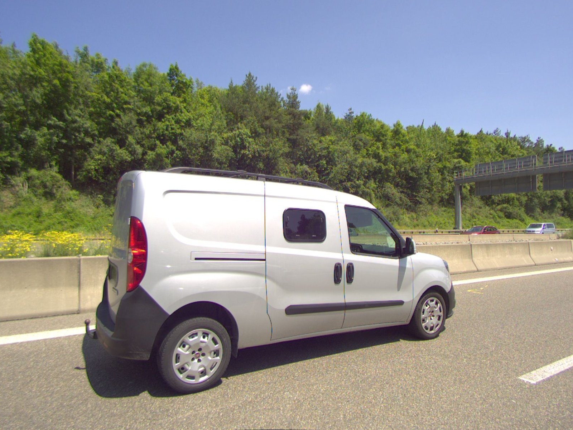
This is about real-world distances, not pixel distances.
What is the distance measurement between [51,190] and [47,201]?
176 centimetres

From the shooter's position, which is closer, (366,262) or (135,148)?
(366,262)

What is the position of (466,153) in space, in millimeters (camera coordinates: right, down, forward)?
(31985, -10517, 64172)

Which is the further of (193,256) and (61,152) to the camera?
(61,152)

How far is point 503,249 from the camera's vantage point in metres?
12.1

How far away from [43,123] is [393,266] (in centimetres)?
3788

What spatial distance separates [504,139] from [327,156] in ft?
162

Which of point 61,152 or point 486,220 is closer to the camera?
point 61,152

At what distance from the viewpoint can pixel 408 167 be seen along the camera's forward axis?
54.3 metres

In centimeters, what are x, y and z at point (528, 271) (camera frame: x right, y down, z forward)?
(722, 162, 1077)

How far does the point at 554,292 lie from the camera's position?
774cm

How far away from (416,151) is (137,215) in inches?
2287

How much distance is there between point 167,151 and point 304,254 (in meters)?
34.4

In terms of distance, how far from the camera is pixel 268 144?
4169cm

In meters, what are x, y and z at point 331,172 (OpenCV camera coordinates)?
(5.61, -5.15, 44.87)

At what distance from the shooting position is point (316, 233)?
3672 mm

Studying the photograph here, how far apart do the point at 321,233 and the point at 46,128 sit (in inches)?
1481

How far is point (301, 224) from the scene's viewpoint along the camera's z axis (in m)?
3.54

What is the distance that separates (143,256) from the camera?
2.75 m

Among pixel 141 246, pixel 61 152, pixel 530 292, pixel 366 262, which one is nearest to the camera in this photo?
pixel 141 246

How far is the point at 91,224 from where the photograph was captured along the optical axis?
8.49 ft

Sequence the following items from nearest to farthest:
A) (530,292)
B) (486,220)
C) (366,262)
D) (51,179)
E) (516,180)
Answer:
1. (366,262)
2. (530,292)
3. (51,179)
4. (516,180)
5. (486,220)

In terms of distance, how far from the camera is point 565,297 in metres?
7.20
